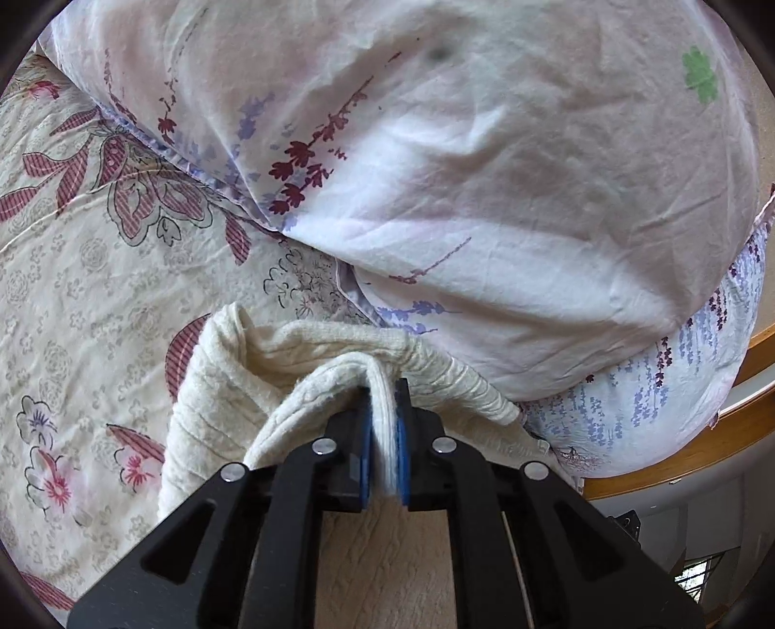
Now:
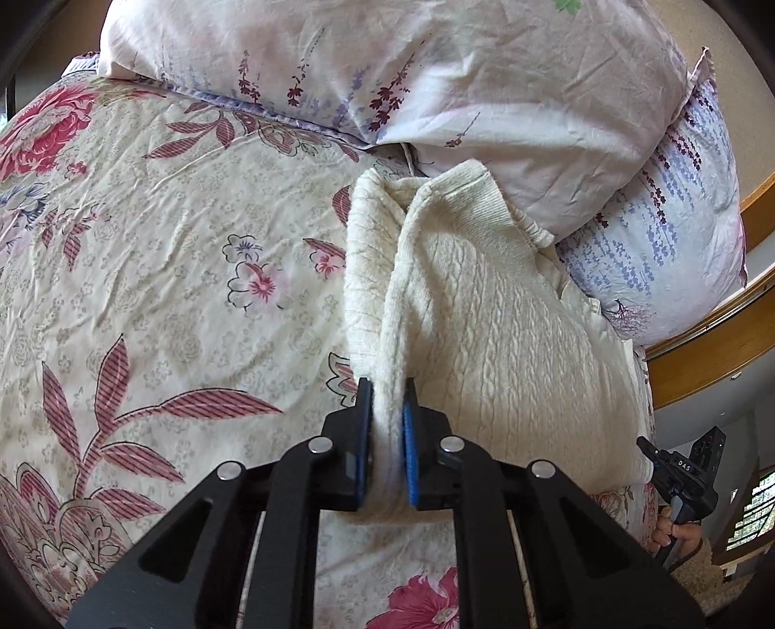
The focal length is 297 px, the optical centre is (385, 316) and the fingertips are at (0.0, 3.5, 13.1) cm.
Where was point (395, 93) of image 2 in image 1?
[318, 156]
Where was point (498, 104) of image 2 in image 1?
[514, 229]
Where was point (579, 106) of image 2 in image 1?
[641, 257]
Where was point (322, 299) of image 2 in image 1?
[129, 520]
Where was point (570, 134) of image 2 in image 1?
[610, 302]
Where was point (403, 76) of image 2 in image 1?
[339, 124]
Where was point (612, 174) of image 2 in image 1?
[630, 346]
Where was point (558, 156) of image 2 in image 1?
[576, 330]
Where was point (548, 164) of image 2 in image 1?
[553, 336]
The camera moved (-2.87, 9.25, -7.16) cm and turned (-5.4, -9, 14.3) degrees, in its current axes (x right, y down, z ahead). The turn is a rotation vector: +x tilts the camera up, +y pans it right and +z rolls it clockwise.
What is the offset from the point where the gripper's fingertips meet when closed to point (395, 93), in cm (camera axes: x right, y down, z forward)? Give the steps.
Same point in image 1: (318, 156)
Lens distortion: too large to triangulate
Depth ~ 15.7 cm
Right of the camera ~ 0.6 cm
Down from the camera ~ -14.8 cm
From the fingertips = (right, down, depth) - fingertips = (0.6, -14.8, 15.7) - (0.0, 3.5, 13.1) = (0.6, -18.3, 2.6) cm
If I closed now, would that point be between the fingertips? no
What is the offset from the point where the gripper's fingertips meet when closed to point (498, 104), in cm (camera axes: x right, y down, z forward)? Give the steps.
Same point in image 1: (514, 229)
Lens distortion: too large to triangulate
Depth ~ 15.0 cm
Right of the camera ~ 7.5 cm
Down from the camera ~ -14.1 cm
From the fingertips = (right, down, depth) - fingertips = (7.5, -14.1, 15.0) - (0.0, 3.5, 13.1) = (7.5, -17.6, 1.9) cm
If I closed now, would that point be between the fingertips? no
